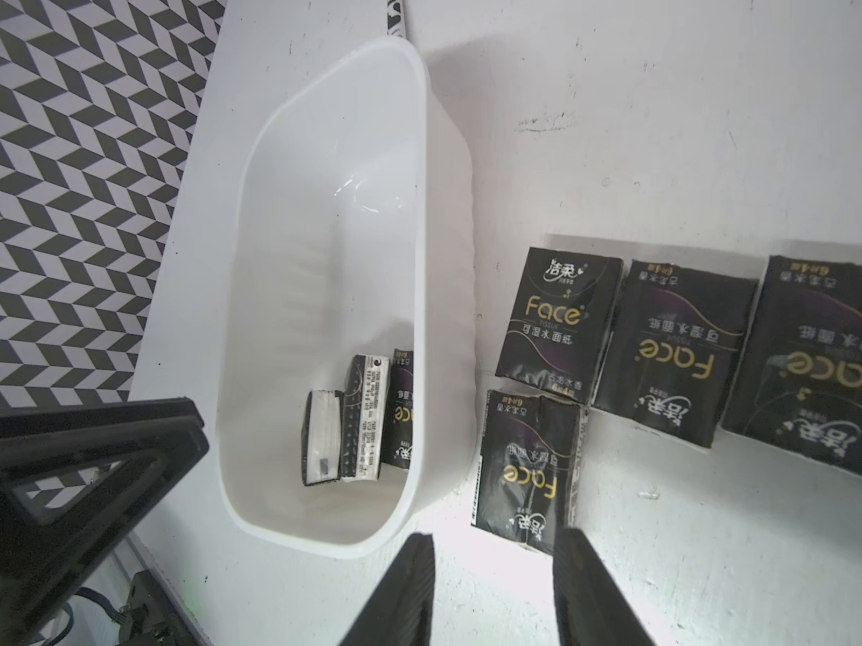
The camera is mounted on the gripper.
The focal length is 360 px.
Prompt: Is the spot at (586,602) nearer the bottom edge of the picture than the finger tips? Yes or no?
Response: Yes

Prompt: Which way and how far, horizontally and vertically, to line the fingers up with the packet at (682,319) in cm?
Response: Right: 7.8 cm and up: 3.1 cm

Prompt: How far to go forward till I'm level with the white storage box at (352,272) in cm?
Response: 18.8 cm

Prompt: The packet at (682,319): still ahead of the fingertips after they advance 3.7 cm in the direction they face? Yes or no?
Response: Yes

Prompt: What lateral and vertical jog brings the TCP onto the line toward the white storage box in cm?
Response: Left: 8.4 cm and up: 0.8 cm

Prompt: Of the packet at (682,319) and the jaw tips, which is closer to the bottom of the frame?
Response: The jaw tips

